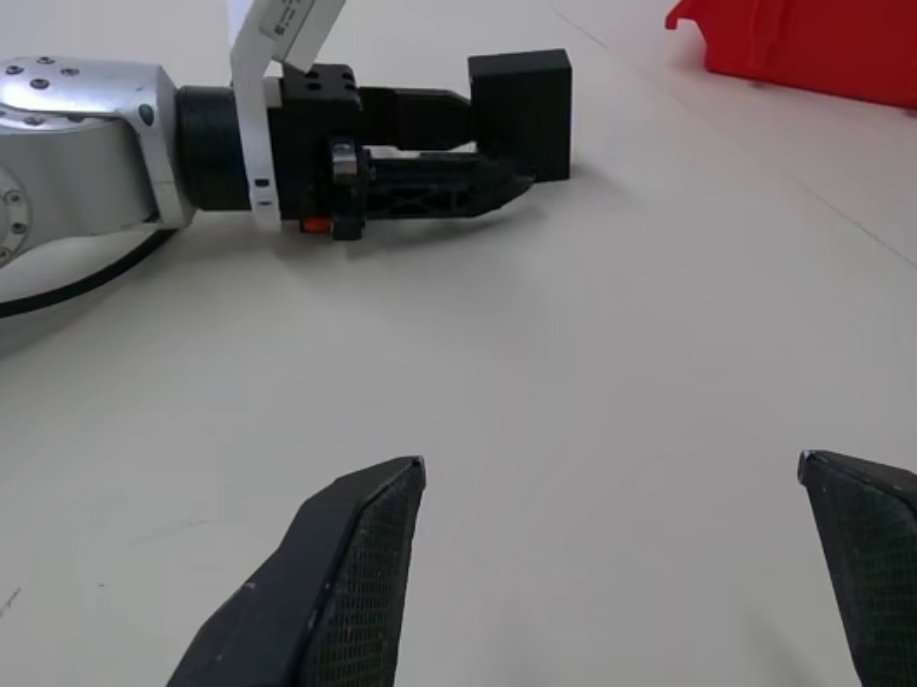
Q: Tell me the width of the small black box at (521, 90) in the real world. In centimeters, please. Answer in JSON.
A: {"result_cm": 4.3}
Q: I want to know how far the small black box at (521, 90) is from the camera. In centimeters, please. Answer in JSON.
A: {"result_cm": 29.8}
